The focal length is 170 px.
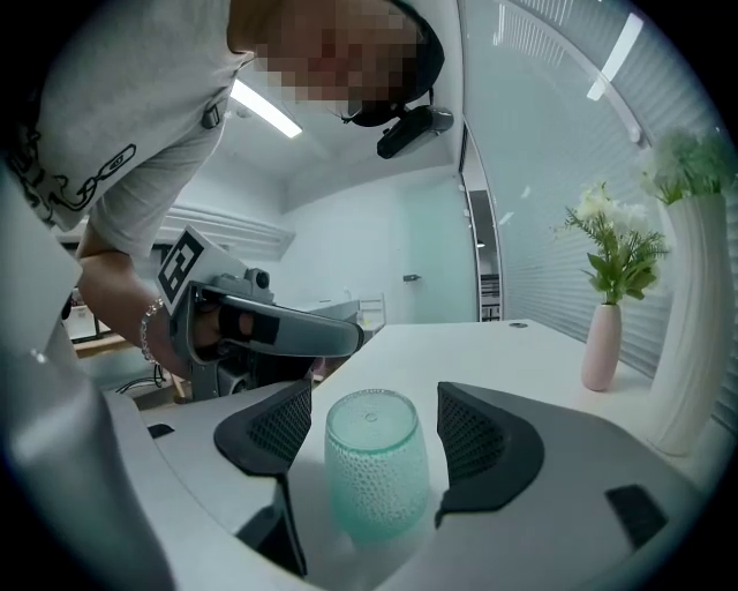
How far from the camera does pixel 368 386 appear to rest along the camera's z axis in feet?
1.000

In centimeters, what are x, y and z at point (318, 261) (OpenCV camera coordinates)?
(-81.1, -58.5, 272.9)

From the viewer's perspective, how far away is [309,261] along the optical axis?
2803 millimetres

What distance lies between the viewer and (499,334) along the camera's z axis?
1.539 feet

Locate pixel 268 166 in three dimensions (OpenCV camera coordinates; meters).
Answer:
(-1.829, -2.374, 2.461)

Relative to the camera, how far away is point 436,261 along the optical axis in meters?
2.075

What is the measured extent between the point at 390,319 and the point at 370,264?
31.55 inches

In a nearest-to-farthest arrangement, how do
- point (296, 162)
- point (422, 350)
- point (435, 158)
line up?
point (422, 350) < point (435, 158) < point (296, 162)

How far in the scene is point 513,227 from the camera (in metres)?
0.779

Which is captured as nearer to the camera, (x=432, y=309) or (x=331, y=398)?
(x=331, y=398)

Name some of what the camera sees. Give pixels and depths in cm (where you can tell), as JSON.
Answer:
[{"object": "tall white vase", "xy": [692, 348]}, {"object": "pale green dimpled cup", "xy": [371, 474]}, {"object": "small pink vase", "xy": [600, 348]}, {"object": "white table", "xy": [519, 348], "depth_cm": 34.7}]

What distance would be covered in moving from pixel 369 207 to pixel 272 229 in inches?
63.33

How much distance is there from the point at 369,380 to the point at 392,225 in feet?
7.372

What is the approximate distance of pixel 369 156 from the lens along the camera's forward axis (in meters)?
2.287

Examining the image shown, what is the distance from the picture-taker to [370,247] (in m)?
2.385

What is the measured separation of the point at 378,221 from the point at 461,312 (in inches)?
64.45

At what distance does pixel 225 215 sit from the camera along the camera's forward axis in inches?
69.11

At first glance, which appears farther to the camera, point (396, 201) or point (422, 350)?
point (396, 201)
